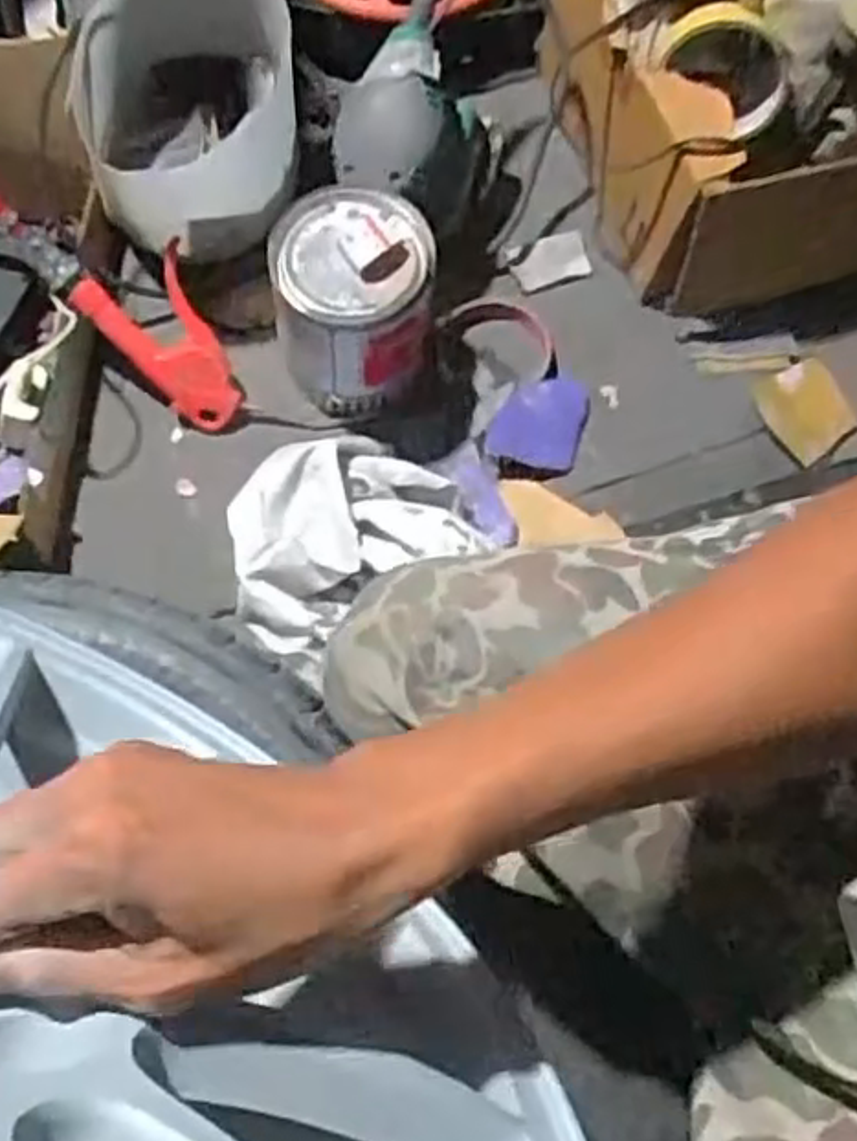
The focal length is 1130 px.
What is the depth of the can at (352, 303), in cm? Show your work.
Edges: (352, 187), (352, 422)
True size: about 16.1 cm
Size in the image = 422 - 187 = 235 px
Depth = focal length * true size / size in the image = 1130 * 16.1 / 235 = 77.4 cm
